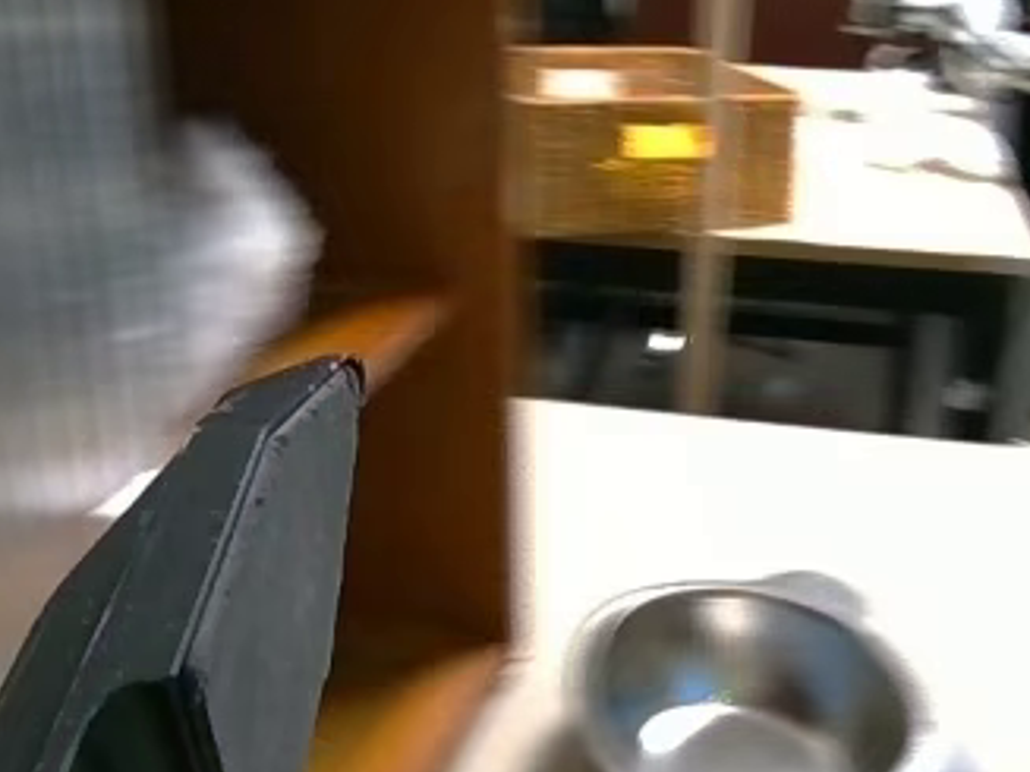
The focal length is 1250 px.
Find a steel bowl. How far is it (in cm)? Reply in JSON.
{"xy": [744, 710], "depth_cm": 47.7}
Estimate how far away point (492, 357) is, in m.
0.47
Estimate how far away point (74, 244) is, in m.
0.24
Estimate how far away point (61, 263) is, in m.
0.23
